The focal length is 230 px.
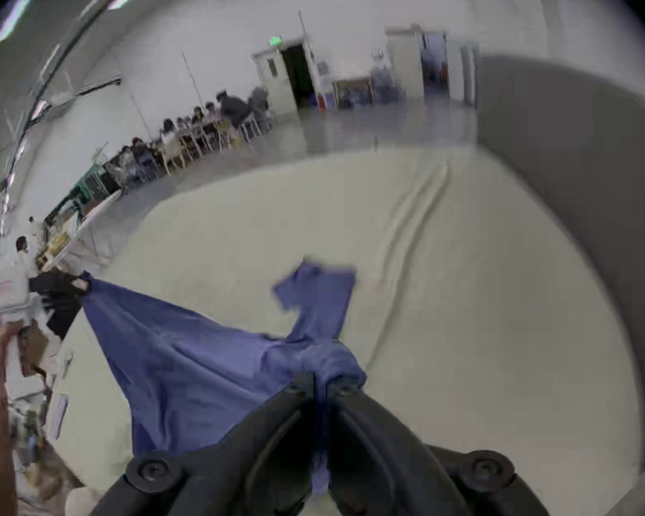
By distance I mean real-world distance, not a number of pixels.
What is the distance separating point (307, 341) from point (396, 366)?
170mm

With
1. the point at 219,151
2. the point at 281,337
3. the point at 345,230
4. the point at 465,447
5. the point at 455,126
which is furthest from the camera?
the point at 219,151

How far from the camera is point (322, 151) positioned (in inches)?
112.04

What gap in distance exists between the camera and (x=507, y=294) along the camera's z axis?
40.1 cm

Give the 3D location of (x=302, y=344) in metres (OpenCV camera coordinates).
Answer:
(-0.037, 0.160, 0.408)

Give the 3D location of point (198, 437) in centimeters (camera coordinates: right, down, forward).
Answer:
(-17.6, 24.8, 22.9)

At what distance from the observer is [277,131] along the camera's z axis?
461.1 centimetres

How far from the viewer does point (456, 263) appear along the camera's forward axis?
48.8 cm

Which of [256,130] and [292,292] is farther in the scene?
[256,130]

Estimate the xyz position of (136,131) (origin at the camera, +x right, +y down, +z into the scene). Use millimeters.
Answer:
(-6593, -4745, 5817)

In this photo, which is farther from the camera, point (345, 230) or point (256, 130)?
point (256, 130)

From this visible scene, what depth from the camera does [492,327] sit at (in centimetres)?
36.2

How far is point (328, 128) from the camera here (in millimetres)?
3855

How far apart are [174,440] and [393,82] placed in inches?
289.57

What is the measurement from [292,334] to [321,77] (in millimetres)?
6839

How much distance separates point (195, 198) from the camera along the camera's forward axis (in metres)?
1.153

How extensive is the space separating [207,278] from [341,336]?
43.0 centimetres

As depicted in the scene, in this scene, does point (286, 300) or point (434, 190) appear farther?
point (434, 190)

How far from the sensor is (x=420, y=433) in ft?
0.879

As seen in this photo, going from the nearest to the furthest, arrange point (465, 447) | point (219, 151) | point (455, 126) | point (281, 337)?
point (465, 447)
point (281, 337)
point (455, 126)
point (219, 151)

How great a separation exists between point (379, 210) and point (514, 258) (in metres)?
0.409

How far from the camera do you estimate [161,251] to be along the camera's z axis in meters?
0.812

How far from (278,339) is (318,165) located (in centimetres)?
87.3
